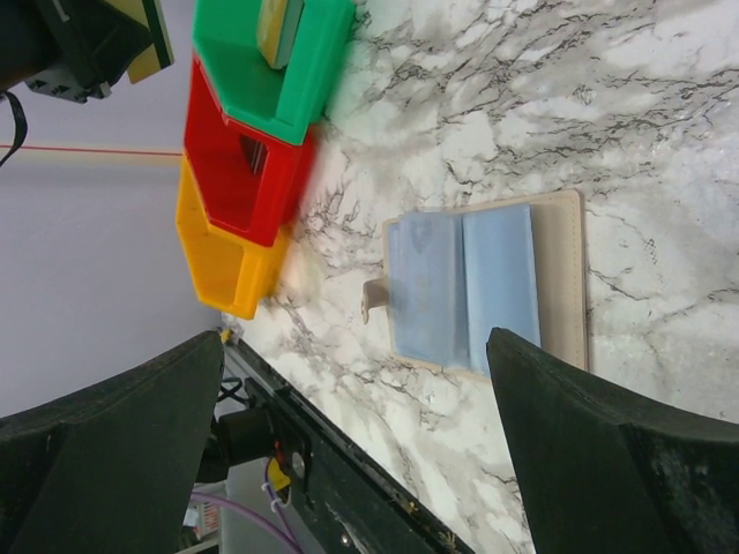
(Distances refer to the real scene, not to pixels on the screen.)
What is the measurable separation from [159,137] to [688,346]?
0.73 m

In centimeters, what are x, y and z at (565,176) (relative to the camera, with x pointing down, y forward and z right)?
(-5.0, 21.6, 9.2)

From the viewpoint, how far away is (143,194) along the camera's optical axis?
704mm

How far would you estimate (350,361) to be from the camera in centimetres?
40.7

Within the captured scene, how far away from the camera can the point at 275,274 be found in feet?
1.75

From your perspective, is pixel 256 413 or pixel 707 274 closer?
pixel 707 274

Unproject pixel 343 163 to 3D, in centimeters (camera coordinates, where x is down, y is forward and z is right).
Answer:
(-9.8, 38.4, -2.5)

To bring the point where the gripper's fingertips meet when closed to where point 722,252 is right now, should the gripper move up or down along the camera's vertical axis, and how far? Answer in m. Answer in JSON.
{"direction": "up", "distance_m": 0.030}

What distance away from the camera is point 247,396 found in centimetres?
64.1

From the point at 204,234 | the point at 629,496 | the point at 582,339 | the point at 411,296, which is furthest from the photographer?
the point at 204,234

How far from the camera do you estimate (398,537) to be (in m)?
0.37

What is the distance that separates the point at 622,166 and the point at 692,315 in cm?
6.7

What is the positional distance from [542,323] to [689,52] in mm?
131

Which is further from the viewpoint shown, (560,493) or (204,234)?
(204,234)

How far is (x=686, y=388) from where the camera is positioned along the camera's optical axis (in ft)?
0.59

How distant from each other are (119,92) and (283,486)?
1.973 ft

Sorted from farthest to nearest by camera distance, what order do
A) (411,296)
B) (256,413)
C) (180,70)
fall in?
(180,70) → (256,413) → (411,296)

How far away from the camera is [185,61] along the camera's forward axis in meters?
0.70

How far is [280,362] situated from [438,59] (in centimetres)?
39.2

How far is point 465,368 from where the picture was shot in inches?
10.82

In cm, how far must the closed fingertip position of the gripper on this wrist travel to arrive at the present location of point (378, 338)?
21.7

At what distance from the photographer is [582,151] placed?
0.21 metres

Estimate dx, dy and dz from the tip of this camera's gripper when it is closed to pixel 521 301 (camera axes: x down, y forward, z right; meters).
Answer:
(-0.008, 0.078, 0.081)

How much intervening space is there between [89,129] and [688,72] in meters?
0.73

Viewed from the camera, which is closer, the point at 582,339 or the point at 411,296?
the point at 582,339

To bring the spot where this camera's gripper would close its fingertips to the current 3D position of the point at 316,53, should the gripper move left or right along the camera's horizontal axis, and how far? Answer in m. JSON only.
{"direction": "left", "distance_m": 0.035}

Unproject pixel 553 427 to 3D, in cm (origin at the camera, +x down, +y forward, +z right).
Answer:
(3.1, 9.4, 3.8)
